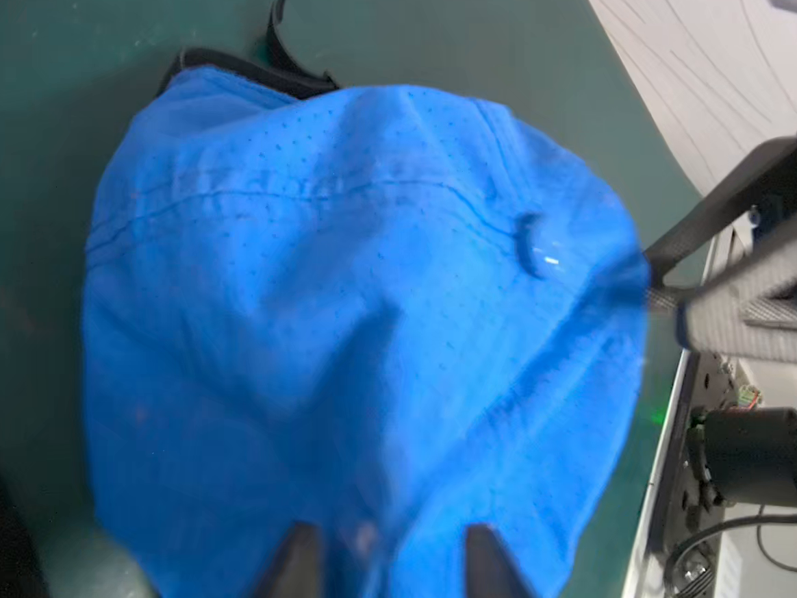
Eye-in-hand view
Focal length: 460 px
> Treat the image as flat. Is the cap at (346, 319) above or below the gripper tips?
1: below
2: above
2
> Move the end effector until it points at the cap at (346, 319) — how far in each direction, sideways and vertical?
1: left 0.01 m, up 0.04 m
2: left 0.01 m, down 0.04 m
1
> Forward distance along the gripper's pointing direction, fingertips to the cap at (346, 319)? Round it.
0.02 m
